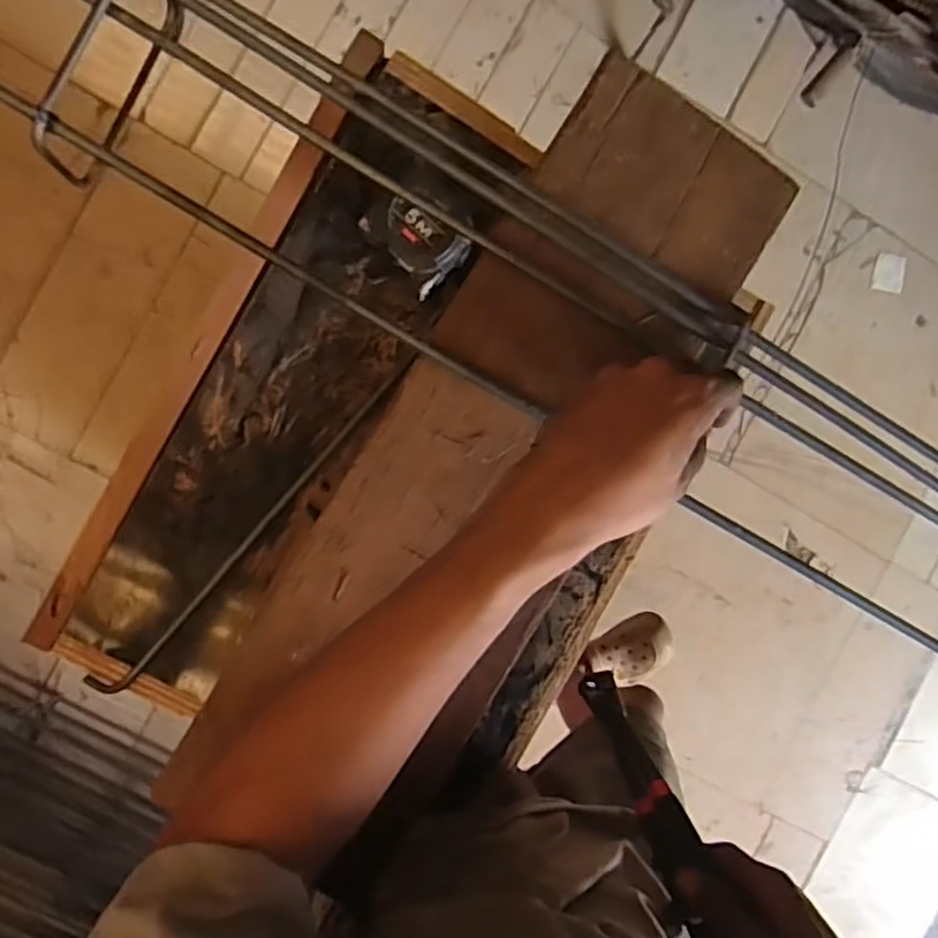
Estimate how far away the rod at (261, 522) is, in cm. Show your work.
Endpoints: (86, 685), (415, 360)
Physical size ≈ 33.6 cm
Size in the image = √((415 − 86)² + (685 − 360)²) = 462 px
Focal length ≈ 730 px
Depth = focal length × physical size ÷ size in the image = 730 × 33.6 ÷ 462 = 53.1 cm
